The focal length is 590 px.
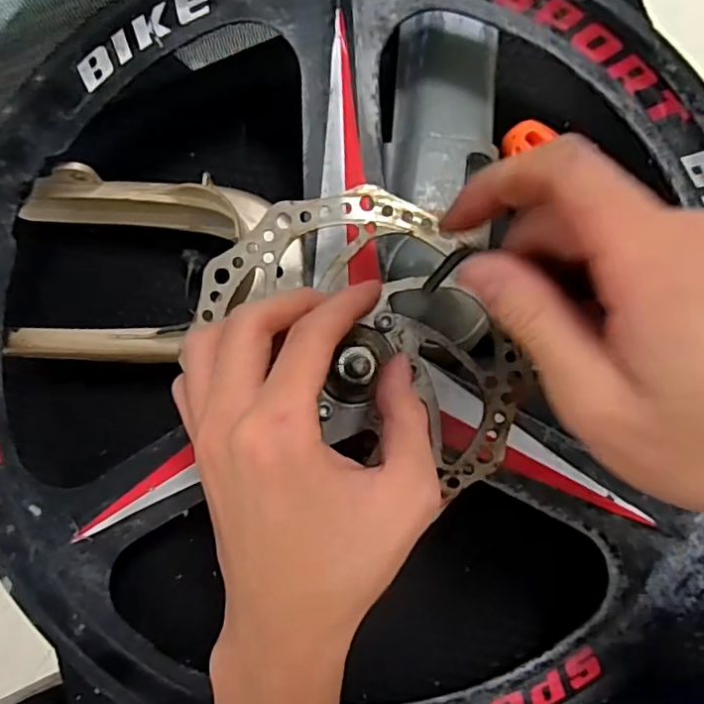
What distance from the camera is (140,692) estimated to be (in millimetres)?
279

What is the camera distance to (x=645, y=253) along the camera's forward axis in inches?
6.63

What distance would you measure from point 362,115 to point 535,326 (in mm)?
165

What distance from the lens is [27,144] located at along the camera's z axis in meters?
0.286

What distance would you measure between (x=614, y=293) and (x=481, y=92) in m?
0.217

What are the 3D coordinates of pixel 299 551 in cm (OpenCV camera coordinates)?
(-1.8, 6.7, 18.9)

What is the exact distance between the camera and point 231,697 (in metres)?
0.206

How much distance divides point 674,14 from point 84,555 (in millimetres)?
1016

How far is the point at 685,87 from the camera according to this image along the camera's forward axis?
30.3 cm

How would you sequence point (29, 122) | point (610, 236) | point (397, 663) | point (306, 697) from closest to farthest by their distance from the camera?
point (610, 236) < point (306, 697) < point (29, 122) < point (397, 663)

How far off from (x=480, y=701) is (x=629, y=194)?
259mm

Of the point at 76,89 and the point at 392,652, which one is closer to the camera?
the point at 76,89

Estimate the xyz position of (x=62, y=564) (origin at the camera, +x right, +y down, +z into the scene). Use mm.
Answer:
(-155, 114, 288)

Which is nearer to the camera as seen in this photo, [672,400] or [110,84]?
[672,400]

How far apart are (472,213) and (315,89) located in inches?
5.81

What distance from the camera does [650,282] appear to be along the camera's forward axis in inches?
6.57

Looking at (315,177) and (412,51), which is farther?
(412,51)

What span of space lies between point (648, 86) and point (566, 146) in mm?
169

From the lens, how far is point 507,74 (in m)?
0.396

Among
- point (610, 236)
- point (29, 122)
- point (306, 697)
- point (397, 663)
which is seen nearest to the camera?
point (610, 236)

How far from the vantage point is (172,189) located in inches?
12.36

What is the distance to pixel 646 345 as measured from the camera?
170 mm

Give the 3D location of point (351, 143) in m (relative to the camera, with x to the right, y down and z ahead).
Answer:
(-0.003, -0.102, 0.302)
